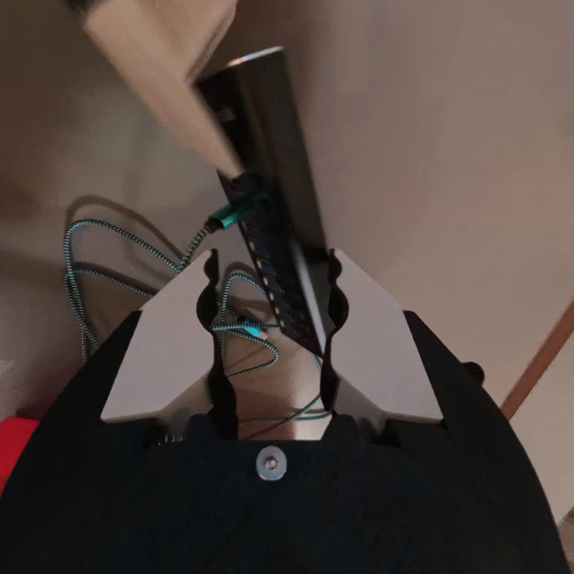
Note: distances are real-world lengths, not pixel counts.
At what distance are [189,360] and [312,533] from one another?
1.84 inches

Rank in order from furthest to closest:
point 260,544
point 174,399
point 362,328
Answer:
point 362,328
point 174,399
point 260,544

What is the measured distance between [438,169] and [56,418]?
0.792 feet

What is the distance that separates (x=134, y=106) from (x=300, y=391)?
0.834 feet

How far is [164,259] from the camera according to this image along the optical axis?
0.189m

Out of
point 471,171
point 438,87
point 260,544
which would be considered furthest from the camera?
point 471,171

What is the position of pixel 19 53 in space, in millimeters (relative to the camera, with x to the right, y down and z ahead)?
(-158, -138, 145)

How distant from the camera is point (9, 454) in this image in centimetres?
20.2

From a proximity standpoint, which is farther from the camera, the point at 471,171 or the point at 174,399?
the point at 471,171

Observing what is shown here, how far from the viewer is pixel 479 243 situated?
22.3cm

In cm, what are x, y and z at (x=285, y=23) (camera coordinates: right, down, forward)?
(-0.2, -16.0, 15.7)

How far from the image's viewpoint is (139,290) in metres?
0.203

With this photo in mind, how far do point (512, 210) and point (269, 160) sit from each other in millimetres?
210

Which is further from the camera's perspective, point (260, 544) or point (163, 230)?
point (163, 230)

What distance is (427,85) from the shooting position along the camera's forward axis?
178 millimetres

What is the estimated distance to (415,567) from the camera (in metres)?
0.042

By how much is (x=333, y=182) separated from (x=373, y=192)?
3.1cm

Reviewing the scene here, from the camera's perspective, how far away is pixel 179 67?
86mm

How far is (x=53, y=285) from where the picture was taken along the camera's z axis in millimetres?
195

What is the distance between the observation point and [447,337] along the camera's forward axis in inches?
9.92

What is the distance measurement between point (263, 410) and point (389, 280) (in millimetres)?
164

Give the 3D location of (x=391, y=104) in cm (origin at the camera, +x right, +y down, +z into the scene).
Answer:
(6.9, -12.3, 17.9)

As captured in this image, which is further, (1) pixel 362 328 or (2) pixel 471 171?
(2) pixel 471 171
